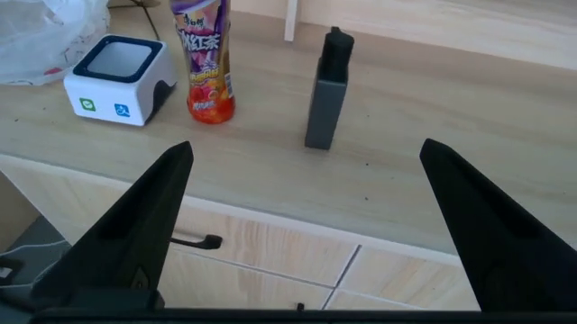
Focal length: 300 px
Query: What width must the gripper clear to close on the dark grey pump bottle at column 326, row 93? Reply in plain English.
Result: About 0.034m, judging by the image.
Query: Let me know the length of the dark grey pump bottle at column 326, row 93. Reply in plain English.
Result: close to 0.139m
Query: How far does the iced-tea bottle at column 206, row 58 lie from the point of view of this shot? Reply in plain English.
Result: Maybe 0.331m.
Query: How far off is the dark grey pump bottle at column 326, row 93 from whoever took this picture? Reply in plain English.
Result: The dark grey pump bottle at column 326, row 93 sits about 0.322m away.
